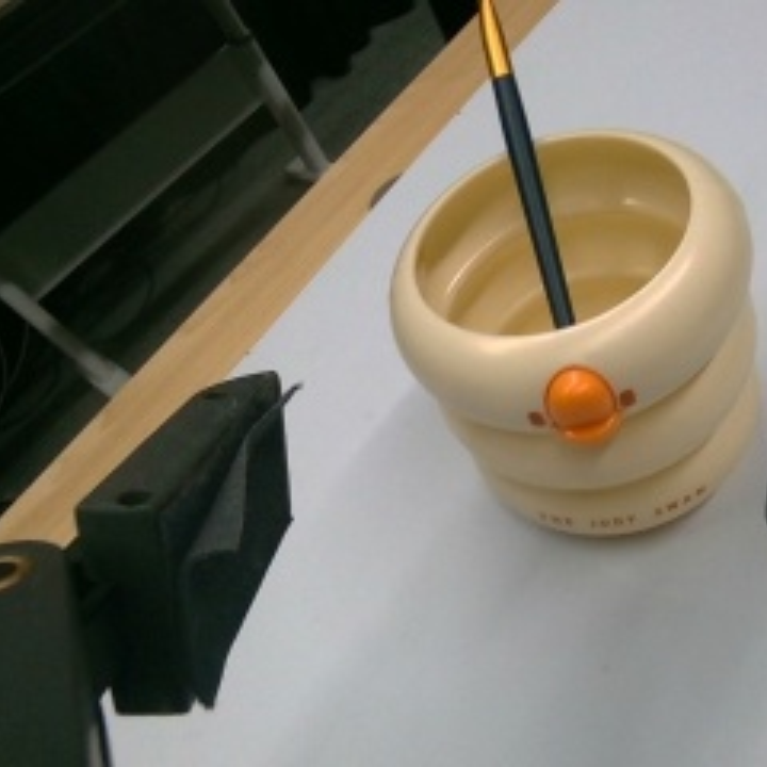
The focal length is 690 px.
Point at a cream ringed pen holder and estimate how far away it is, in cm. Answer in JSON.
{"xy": [599, 407], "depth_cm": 16.6}
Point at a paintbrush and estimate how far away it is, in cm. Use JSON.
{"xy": [496, 46], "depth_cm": 21.5}
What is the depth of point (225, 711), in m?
0.25
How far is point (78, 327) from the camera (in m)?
1.84
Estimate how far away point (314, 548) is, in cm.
27.8
